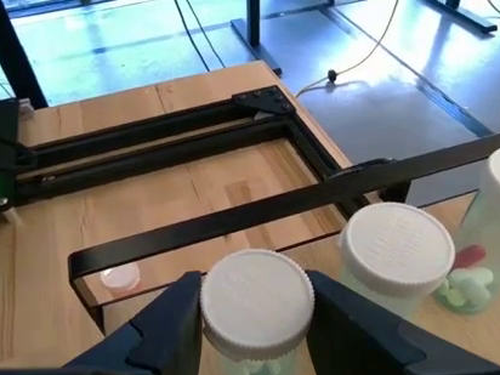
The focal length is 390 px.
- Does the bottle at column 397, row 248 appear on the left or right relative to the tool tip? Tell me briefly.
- Confirmed: right.
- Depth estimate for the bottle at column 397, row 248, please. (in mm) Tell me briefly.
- 96 millimetres, roughly.
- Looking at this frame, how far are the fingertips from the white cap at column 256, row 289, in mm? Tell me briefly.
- My estimate: 16 millimetres.
